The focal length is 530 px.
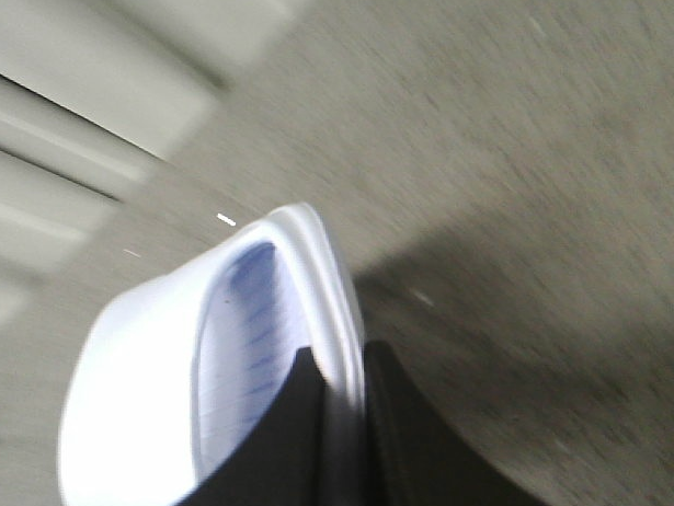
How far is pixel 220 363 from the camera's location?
0.570ft

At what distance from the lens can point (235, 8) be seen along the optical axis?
1.451ft

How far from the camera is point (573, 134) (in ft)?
0.787

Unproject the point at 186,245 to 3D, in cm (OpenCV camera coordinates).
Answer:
(-12.3, -0.6, 44.3)

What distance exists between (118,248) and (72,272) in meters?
0.096

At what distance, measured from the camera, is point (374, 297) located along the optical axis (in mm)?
286

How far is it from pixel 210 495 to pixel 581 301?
0.184m

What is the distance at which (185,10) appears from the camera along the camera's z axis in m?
0.438

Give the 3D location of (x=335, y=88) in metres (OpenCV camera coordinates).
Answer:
(-0.001, -0.117, 0.378)

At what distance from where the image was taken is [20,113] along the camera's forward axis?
46.1 cm

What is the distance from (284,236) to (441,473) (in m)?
0.070

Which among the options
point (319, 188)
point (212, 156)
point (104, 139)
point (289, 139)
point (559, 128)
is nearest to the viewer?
point (559, 128)

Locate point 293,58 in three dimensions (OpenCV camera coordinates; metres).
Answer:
(-0.035, -0.156, 0.430)

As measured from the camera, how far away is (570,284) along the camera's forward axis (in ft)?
0.714

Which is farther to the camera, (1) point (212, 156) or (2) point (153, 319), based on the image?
(1) point (212, 156)

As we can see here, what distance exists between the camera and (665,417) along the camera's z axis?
181mm

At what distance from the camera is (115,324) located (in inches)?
6.99

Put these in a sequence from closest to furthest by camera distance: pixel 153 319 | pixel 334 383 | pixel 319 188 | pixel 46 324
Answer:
1. pixel 334 383
2. pixel 153 319
3. pixel 319 188
4. pixel 46 324

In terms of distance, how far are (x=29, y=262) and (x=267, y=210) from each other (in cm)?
37.6

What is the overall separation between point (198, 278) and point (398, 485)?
108 millimetres

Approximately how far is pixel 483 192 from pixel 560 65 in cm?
7.1

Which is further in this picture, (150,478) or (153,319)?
(153,319)

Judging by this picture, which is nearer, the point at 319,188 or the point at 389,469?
the point at 389,469
